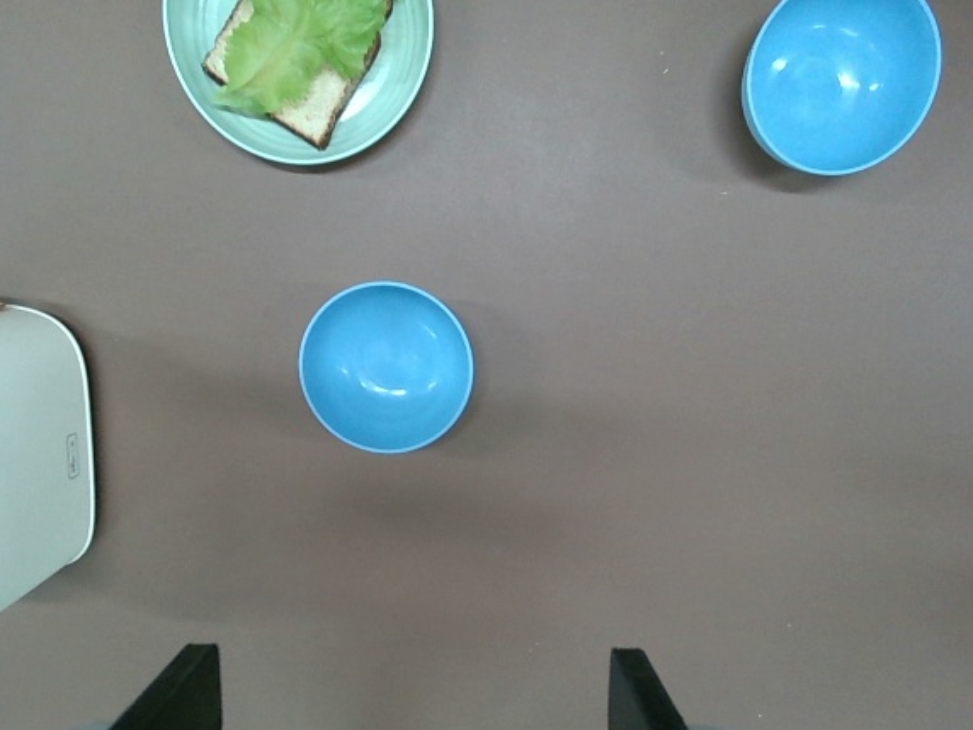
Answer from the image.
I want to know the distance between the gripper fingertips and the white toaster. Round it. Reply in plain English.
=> Roughly 43cm.
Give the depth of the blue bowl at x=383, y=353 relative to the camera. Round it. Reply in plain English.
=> It's 56cm away.
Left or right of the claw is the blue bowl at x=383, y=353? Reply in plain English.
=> I'd say left.
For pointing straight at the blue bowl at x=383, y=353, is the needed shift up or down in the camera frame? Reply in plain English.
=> Direction: up.
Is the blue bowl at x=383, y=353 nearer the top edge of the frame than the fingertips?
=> Yes.
